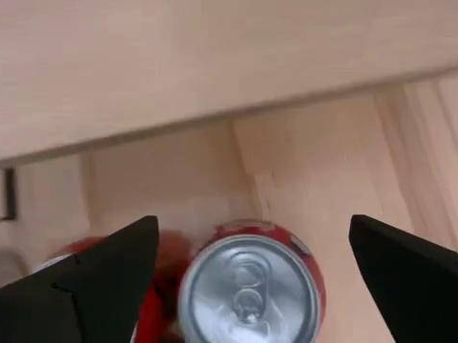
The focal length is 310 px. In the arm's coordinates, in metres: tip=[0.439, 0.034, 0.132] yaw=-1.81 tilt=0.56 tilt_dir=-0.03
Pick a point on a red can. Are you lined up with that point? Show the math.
Red can: pixel (250, 280)
Where the gripper would land: (259, 226)
Offset right in the picture: about -0.004 m
Offset up in the picture: about -0.023 m
Picture right, in the arm's axes = (cos(yaw), sin(yaw)) = (cos(-1.81), sin(-1.81)) = (-0.237, -0.972)
Picture up, in the arm's axes = (-sin(yaw), cos(yaw)) = (0.972, -0.237)
Move = offset right * picture right + offset up * picture up = -0.004 * (-0.237, -0.972) + (-0.023) * (0.972, -0.237) = (-0.021, 0.009) m
Target = tip + move = (0.439, 0.034) + (-0.021, 0.009) = (0.418, 0.043) m
Length of the move = sqrt((-0.021)^2 + 0.009^2) = 0.023 m
Lined up (within 0.02 m)? 0.023 >= 0.02, so no
